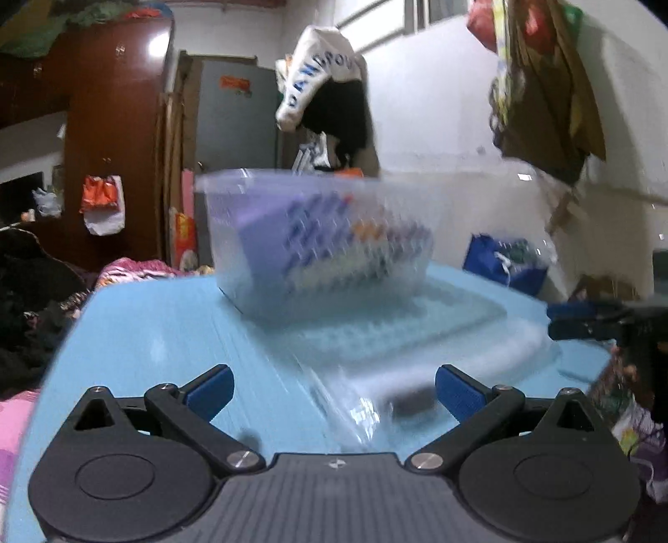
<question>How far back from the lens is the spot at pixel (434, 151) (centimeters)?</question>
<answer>It's roughly 105.9 cm from the lens.</answer>
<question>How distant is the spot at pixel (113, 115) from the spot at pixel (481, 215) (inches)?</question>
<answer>I get 95.4 in.</answer>
